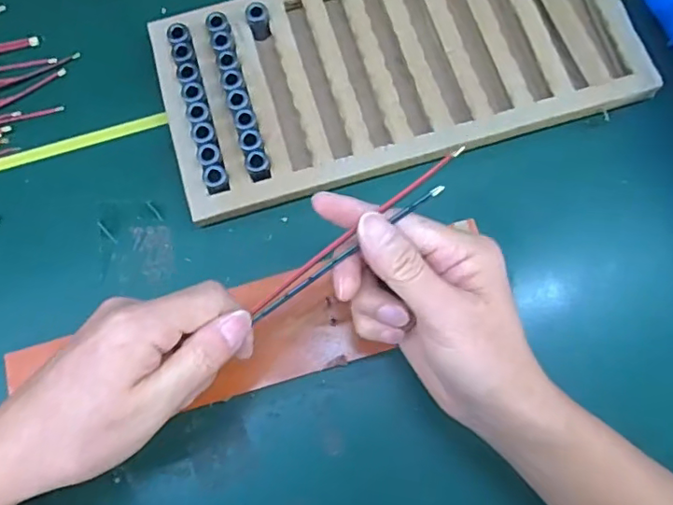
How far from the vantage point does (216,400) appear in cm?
39.2

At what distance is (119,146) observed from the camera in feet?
1.430

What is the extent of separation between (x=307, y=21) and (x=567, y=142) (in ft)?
0.736

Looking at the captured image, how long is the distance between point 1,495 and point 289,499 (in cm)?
18.3

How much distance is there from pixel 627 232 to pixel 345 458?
261 mm

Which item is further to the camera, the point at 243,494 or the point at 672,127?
the point at 672,127

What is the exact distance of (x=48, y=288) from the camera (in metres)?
0.412

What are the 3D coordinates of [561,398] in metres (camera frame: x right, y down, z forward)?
(0.118, 0.076, 0.307)

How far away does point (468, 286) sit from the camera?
29.3 centimetres

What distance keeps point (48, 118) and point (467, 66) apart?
0.340 metres

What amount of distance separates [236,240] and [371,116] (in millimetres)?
140

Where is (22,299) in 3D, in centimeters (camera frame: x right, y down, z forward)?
(-23.3, 3.4, 41.1)

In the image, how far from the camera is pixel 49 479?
263mm

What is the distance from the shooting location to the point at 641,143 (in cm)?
43.2

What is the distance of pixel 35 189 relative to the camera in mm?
429

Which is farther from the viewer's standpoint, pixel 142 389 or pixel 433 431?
pixel 433 431

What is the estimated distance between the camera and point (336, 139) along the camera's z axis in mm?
415

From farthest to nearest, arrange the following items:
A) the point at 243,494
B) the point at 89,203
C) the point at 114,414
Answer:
the point at 89,203 > the point at 243,494 > the point at 114,414

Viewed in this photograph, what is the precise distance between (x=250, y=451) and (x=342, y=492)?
0.067m

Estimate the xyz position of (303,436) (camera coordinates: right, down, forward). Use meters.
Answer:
(-0.023, 0.125, 0.395)

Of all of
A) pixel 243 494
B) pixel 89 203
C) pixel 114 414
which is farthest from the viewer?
pixel 89 203

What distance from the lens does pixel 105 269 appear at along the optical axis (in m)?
0.415

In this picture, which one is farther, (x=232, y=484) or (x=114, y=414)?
(x=232, y=484)
